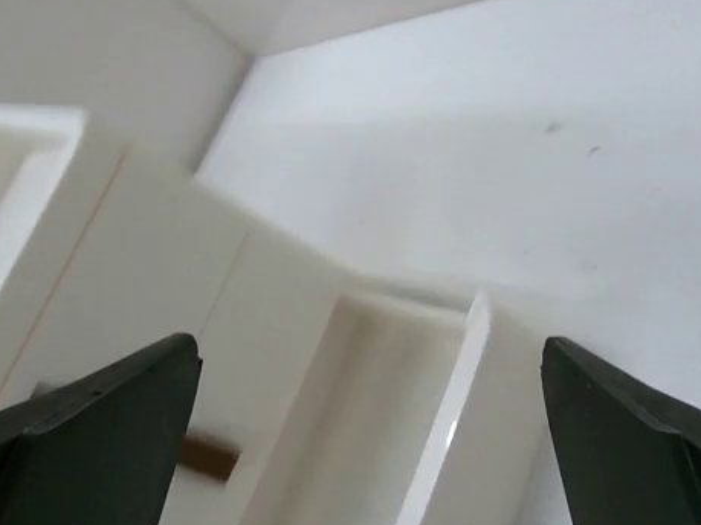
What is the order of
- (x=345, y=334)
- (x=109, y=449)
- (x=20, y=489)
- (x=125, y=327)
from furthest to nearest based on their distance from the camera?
(x=345, y=334)
(x=125, y=327)
(x=109, y=449)
(x=20, y=489)

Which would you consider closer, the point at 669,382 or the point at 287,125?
the point at 669,382

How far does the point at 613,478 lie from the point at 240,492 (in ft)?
0.966

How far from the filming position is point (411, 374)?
408 mm

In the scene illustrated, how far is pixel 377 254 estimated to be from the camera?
49.1 centimetres

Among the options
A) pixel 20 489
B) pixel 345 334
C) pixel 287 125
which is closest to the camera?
pixel 20 489

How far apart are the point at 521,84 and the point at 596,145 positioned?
10.0cm

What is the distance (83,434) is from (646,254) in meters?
0.304

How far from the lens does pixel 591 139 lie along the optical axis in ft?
1.243

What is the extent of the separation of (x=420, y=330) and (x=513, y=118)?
17.3 cm

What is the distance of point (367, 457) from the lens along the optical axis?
404mm

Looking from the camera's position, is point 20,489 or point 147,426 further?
point 147,426

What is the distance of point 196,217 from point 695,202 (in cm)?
26.7

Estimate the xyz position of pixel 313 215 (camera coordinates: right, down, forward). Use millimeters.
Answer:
(-35, -45, 588)

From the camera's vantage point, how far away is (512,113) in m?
0.443

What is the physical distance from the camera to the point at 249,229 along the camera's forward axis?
0.344 m

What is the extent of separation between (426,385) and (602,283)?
0.133 m

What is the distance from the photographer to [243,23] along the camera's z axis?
819mm

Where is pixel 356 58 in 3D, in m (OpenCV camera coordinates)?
(0.007, -0.224, 0.661)

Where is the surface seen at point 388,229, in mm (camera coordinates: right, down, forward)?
(32, -27, 494)

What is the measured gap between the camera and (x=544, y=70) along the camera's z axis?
1.440 feet

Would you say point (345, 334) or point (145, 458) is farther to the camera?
point (345, 334)

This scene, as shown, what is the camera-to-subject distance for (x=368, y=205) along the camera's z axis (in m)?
0.529
